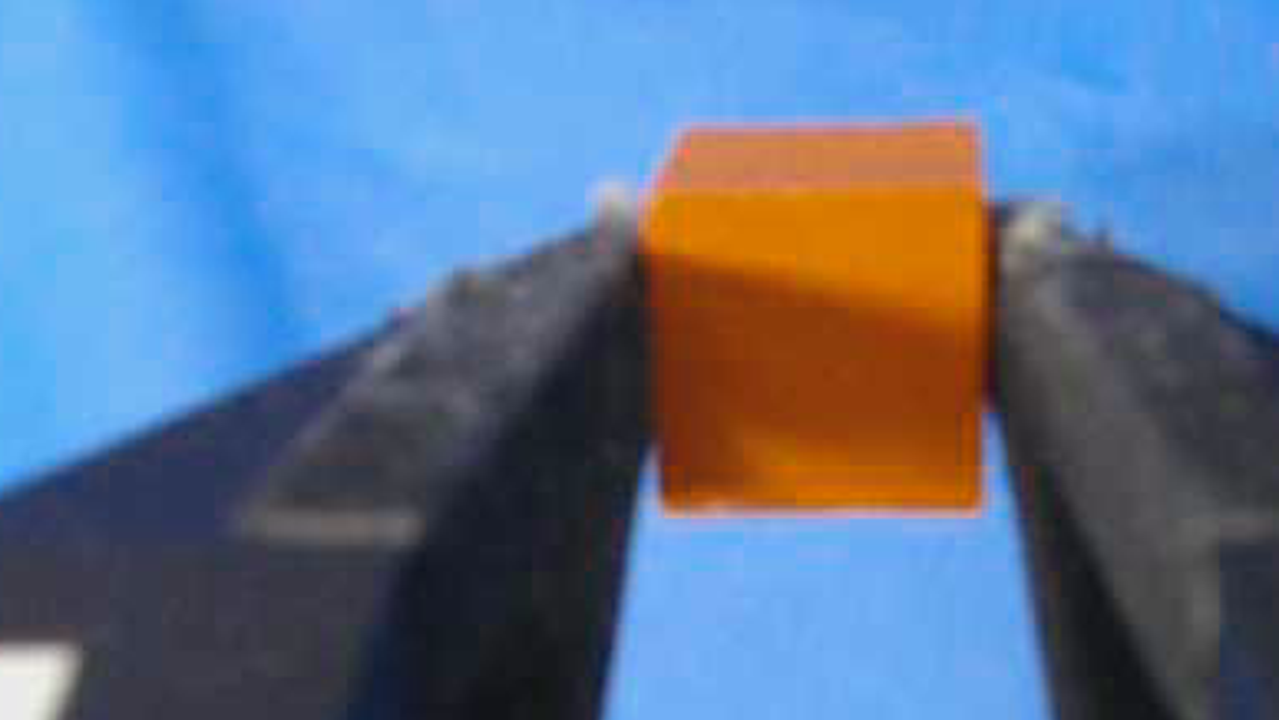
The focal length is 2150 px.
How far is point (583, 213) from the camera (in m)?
0.24
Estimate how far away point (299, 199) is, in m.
0.24
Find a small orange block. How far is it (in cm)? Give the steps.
Position in the image: (817, 315)
Edges: (816, 127), (816, 510)
Span in pixels = 510 - 127 = 383 px
Physical span ~ 2.9 cm
Distance = focal length * physical span / span in pixels = 2150 * 2.9 / 383 = 16.3 cm
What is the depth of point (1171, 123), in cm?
22.8
